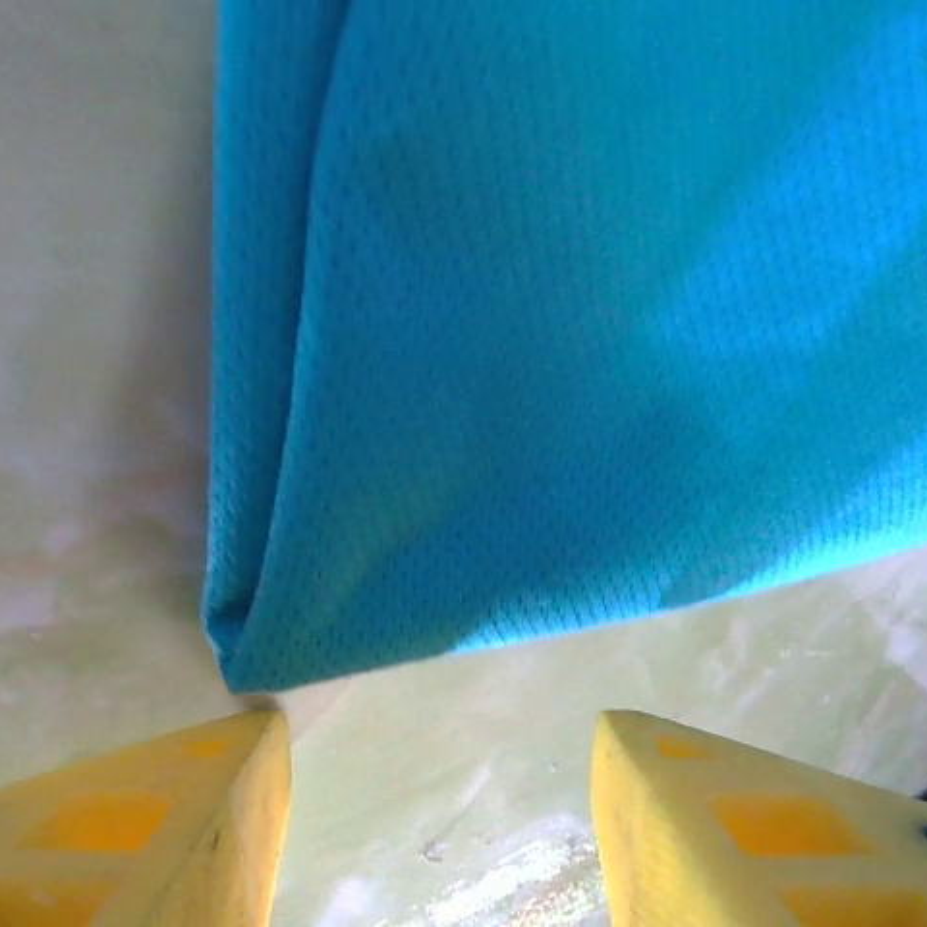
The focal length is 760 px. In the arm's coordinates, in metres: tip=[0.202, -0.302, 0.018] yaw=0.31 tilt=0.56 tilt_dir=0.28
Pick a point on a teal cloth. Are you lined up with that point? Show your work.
Teal cloth: at (632, 308)
Spot straight below the gripper: (413, 670)
Error right in the picture ≈ 0.026 m
Error up in the picture ≈ 0.046 m
Picture right, in the arm's axes = (cos(yaw), sin(yaw)) = (cos(0.31), sin(0.31)) = (0.952, 0.305)
Picture up, in the arm's axes = (-sin(yaw), cos(yaw)) = (-0.305, 0.952)
Move = error right × picture right + error up × picture up = 0.026 × (0.952, 0.305) + 0.046 × (-0.305, 0.952) = (0.011, 0.052) m
Target = tip + move = (0.202, -0.302) + (0.011, 0.052) = (0.213, -0.250) m
Distance to move = √(0.011² + 0.052²) = 0.053 m
Lined up (within 0.02 m)? 0.053 ≥ 0.02, so no
